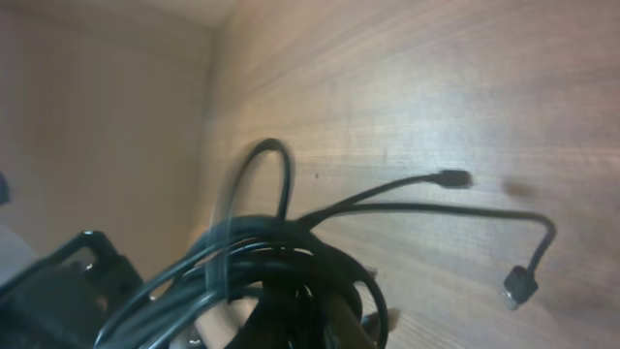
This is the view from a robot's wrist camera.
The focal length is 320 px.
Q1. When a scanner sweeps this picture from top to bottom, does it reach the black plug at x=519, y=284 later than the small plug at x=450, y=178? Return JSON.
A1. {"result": "yes"}

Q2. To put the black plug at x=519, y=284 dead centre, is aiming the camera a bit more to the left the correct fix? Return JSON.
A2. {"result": "no"}

